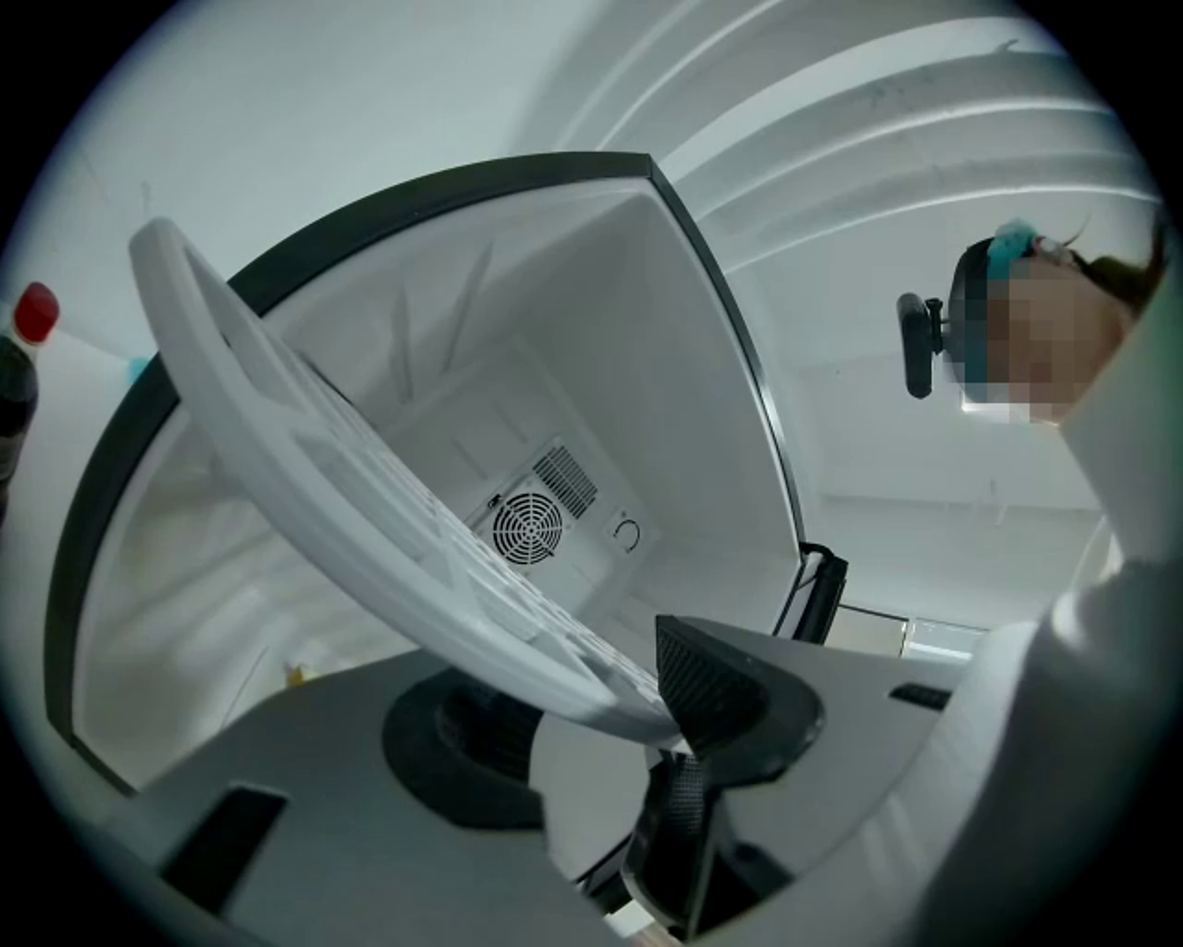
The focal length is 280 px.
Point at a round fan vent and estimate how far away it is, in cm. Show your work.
Location: (527, 528)
Edges: (526, 494), (526, 565)
Span in pixels = 565 − 494 = 71 px
True span ≈ 8.0 cm
Depth = focal length × true span / span in pixels = 280 × 8.0 / 71 = 31.5 cm
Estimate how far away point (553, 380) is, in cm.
30.8
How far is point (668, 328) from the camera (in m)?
0.178
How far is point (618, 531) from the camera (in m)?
0.377
